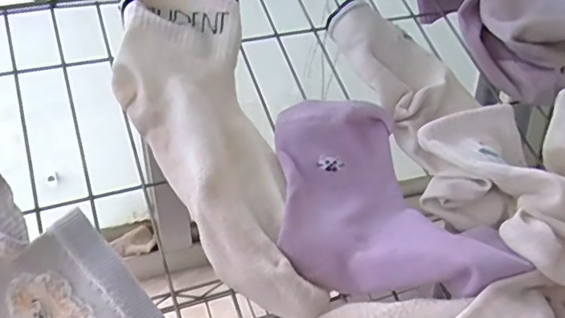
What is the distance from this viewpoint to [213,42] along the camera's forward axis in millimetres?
358

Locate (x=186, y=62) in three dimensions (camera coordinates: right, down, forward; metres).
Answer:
(-0.060, -0.061, 0.336)

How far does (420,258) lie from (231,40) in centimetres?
18.7

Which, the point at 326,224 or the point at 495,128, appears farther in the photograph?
the point at 495,128

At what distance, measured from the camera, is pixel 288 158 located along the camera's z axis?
0.33 m

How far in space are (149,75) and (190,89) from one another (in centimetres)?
2.6

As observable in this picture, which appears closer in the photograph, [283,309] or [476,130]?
[283,309]

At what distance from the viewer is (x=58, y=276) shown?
0.28m

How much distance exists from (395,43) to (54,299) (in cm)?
28.2

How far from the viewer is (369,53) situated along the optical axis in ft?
1.24

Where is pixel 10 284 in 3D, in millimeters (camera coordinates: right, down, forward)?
(-138, 63, 270)

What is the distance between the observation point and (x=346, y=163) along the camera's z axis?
34.6 centimetres

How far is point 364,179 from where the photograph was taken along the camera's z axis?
1.136 feet

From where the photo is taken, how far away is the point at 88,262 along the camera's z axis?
285 millimetres

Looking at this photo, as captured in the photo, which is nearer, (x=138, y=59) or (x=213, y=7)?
(x=138, y=59)

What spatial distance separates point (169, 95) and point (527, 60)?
0.28 m

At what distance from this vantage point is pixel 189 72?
0.33 m

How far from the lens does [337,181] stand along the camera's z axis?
1.119 ft

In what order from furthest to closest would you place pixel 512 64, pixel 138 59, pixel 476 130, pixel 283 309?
pixel 512 64 → pixel 476 130 → pixel 138 59 → pixel 283 309

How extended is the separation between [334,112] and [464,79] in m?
0.15

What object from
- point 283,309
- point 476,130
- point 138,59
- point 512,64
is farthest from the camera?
point 512,64

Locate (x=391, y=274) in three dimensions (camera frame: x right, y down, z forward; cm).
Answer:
(6.2, 6.5, 30.2)

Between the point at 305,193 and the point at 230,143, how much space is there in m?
0.06
